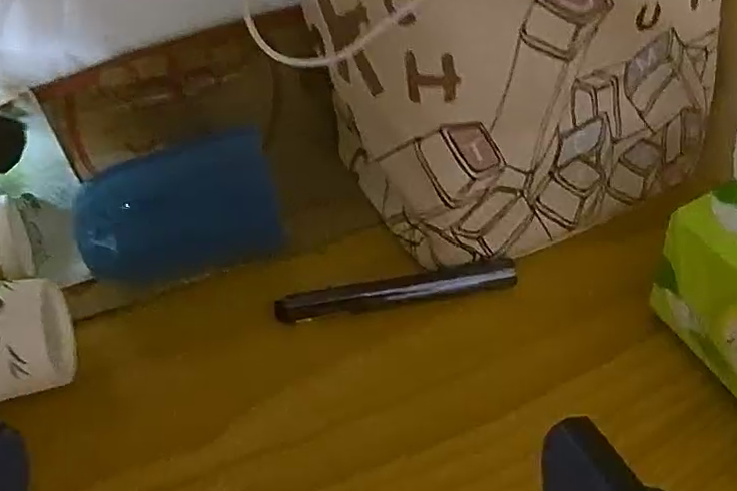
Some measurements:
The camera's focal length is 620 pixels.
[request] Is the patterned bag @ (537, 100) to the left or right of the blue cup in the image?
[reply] Right.
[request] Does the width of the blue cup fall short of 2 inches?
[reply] Nope.
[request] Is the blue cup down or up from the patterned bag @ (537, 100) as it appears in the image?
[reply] Down.
